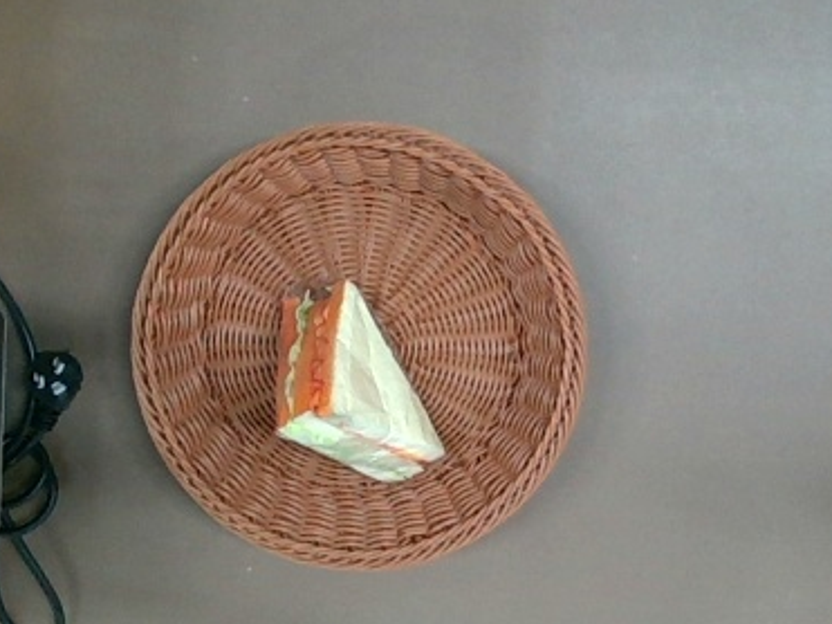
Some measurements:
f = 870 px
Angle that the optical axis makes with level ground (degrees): 82
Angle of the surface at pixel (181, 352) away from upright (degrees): 35
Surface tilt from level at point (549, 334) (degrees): 61
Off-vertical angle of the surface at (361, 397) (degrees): 21
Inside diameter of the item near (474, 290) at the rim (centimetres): 28
